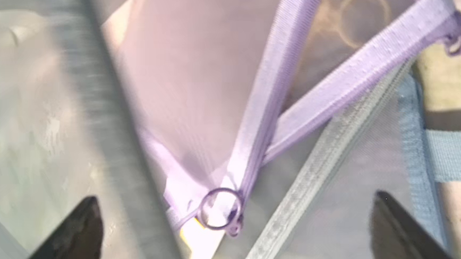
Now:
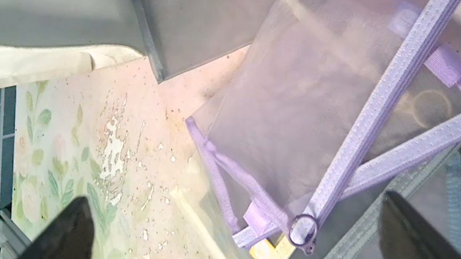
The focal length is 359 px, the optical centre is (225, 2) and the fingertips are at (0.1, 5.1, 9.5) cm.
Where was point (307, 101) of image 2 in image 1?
[209, 39]
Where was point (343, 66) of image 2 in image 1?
out of view
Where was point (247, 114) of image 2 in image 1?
[149, 68]
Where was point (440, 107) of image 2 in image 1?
[375, 13]
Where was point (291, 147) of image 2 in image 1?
[201, 102]
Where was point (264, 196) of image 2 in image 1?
[179, 168]
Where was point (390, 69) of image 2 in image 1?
out of view
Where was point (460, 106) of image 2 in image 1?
[400, 6]
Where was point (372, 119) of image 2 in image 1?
[282, 49]
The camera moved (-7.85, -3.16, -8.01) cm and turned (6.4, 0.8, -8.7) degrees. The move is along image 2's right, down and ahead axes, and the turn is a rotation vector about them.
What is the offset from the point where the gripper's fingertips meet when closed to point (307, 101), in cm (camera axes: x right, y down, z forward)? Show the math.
Same point in image 1: (209, 39)
Lens distortion: small
Corrected for the turn = (209, 39) rotated by (-6.4, -0.8, 8.7) degrees = (195, 77)
Disparity in x = 195 − 307 = -112 px
Pixels from centre = 195 − 225 = -30 px
Depth = (focal length × move right − pixels from centre × move ahead) ÷ disparity = (359 × (-7.85) − (-30) × (-8.01)) ÷ (-112) = (-2818.15 − 240.3) ÷ (-112) = -3058.45 ÷ (-112) = 27.3 cm
Right of the camera ≈ 6.2 cm
Down from the camera ≈ 7.0 cm
Offset = (right, down, depth) − fingertips = (6.2, 7.0, 27.3) − (0.1, 5.1, 9.5) = (6.1, 1.9, 17.8) cm
Would closing now pinch that exact spot? no
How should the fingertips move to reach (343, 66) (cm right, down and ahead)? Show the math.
Same point in image 1: out of view, so can't triangulate
Estimated depth ≈ 26.3 cm
Right of the camera ≈ 8.6 cm
Down from the camera ≈ 4.4 cm
Offset = (right, down, depth) − fingertips = (8.6, 4.4, 26.3) − (0.1, 5.1, 9.5) = (8.5, -0.7, 16.8) cm
Would closing now pinch that exact spot? no
